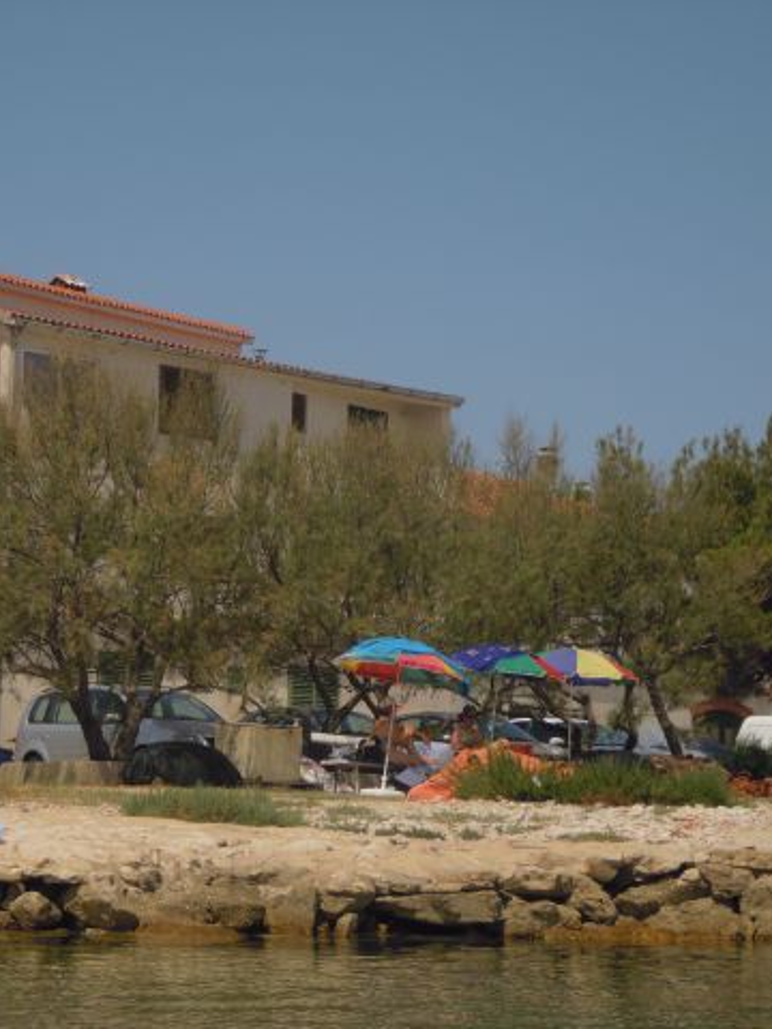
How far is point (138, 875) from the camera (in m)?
14.391
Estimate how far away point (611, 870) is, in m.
15.387
